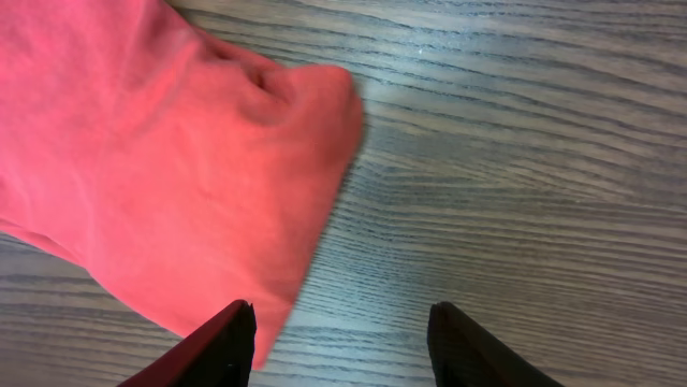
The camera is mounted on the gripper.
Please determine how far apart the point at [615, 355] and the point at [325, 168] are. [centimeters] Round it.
About 18 centimetres.
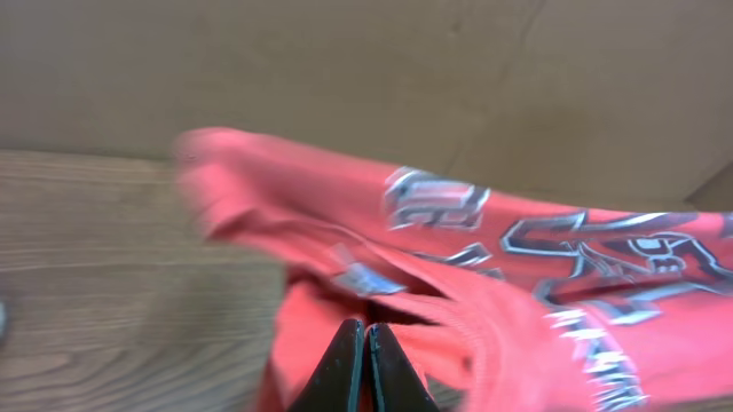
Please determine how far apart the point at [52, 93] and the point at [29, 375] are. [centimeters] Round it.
About 29 centimetres.
